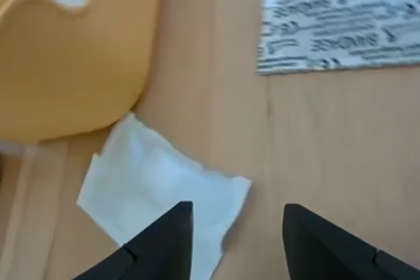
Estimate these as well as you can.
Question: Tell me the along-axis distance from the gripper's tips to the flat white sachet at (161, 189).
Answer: 0.050 metres

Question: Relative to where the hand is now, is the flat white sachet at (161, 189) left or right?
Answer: left

